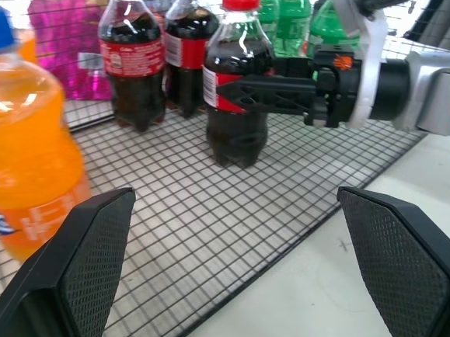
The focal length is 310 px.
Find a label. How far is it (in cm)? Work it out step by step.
Position in the image: (125, 60)
Edges: (104, 59), (164, 57)
Apparent size = sqrt((164 - 104)^2 + (59 - 57)^2) = 60 px
True size: about 5.9 cm
Depth = focal length * true size / apparent size = 310 * 5.9 / 60 = 30.5 cm
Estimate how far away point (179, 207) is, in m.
0.264
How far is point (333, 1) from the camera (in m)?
0.222
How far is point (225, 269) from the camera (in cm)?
21.8
